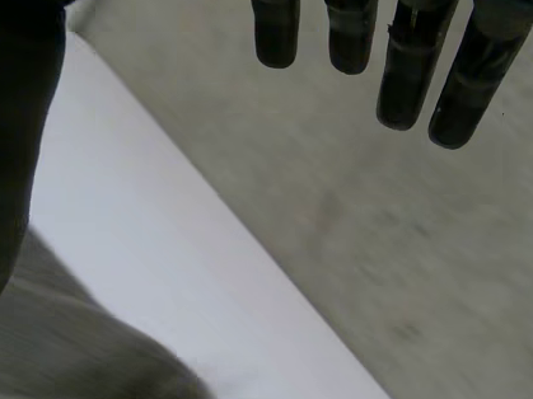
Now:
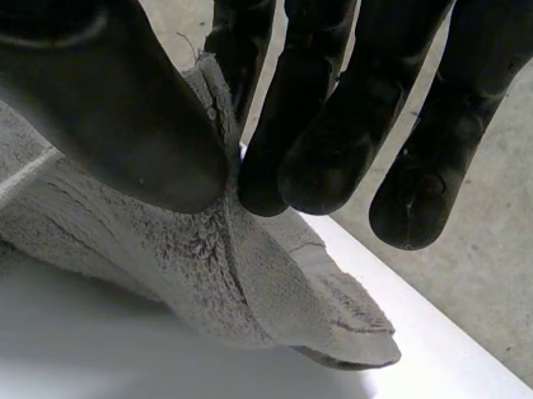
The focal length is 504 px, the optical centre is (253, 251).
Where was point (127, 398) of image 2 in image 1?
out of view
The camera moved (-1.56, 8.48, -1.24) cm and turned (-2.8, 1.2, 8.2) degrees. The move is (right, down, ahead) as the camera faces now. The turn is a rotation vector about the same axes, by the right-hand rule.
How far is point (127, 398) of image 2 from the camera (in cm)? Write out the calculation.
In image 1: out of view, so can't triangulate
Depth: about 21.8 cm
